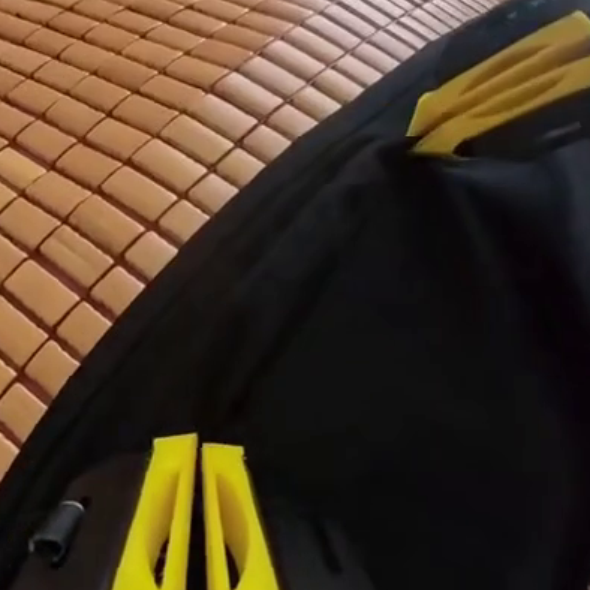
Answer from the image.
Quick one: depth of point <123, 228>?
1: 0.093 m
2: 0.201 m
2
Quick one: depth of point <126, 148>?
1: 0.061 m
2: 0.221 m
3: 0.116 m
4: 0.422 m
2
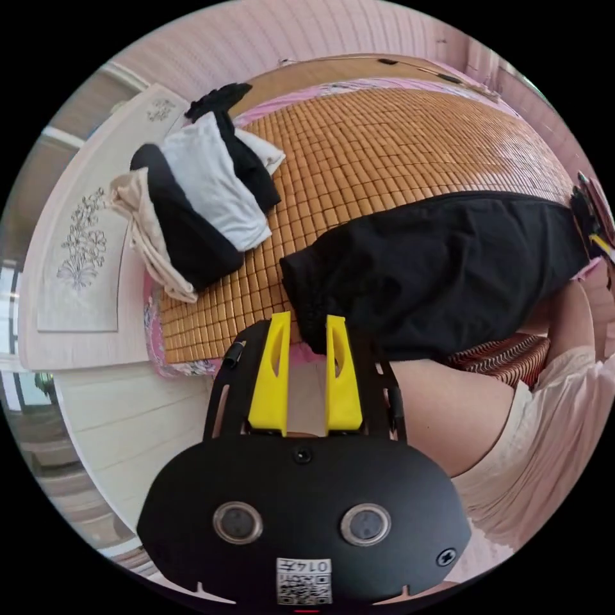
Quick one: depth of point <436, 174>?
1: 0.293 m
2: 0.088 m
3: 0.161 m
4: 0.536 m
1
Quick one: depth of point <411, 243>?
1: 0.279 m
2: 0.109 m
3: 0.068 m
4: 0.175 m
1
